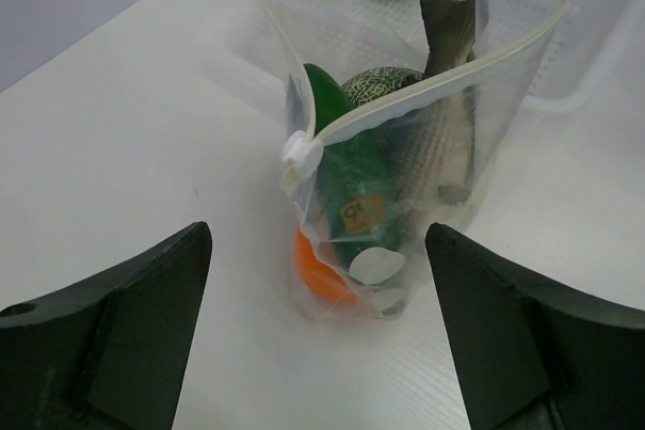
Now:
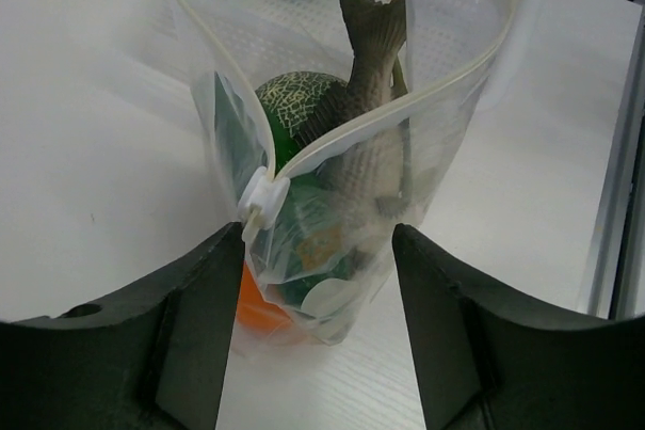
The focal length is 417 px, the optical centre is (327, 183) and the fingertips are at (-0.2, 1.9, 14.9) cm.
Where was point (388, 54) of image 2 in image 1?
[461, 50]
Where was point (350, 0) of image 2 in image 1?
out of view
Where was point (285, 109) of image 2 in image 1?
[365, 100]
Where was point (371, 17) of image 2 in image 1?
[448, 14]
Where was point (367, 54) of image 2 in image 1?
[441, 50]
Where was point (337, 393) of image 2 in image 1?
[393, 372]
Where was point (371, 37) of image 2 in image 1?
[446, 33]
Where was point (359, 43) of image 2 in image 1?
[435, 38]
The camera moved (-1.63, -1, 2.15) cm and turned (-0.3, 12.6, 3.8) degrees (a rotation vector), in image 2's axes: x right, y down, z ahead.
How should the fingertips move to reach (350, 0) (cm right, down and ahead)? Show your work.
Match in image 1: out of view, so can't triangulate
Depth ≈ 20.7 cm
Right of the camera = (x - centre x) · depth / focal length = (350 - 327) · 20.7 / 417 = 1.1 cm
Down from the camera = (y - centre y) · depth / focal length = (0 - 183) · 20.7 / 417 = -9.1 cm
From the fingertips = (right, down, depth) - fingertips = (1.1, -9.1, 20.7) - (-0.2, 1.9, 14.9) = (1.3, -11.0, 5.8) cm
Between the fingers? no
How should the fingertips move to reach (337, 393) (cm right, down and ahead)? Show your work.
Match in image 1: (393, 372)
Lens distortion: small
Without the rotation = (393, 372) rotated by (0.3, -12.6, -3.8) degrees = (313, 365)
Parallax in y = 365 - 393 = -28 px
Pixels from centre = 365 - 183 = 182 px
Depth = (focal length · move down - pixels from centre · move ahead) / parallax = (417 · (-1) - 182 · 2.15) / (-28) = (-417 - 391.3) / (-28) = -808.3 / (-28) = 28.9 cm
Right of the camera = (x - centre x) · depth / focal length = (337 - 327) · 28.9 / 417 = 0.7 cm
Down from the camera = (y - centre y) · depth / focal length = (393 - 183) · 28.9 / 417 = 14.6 cm
From the fingertips = (right, down, depth) - fingertips = (0.7, 14.6, 28.9) - (-0.2, 1.9, 14.9) = (0.9, 12.7, 14.0) cm
Between the fingers? no
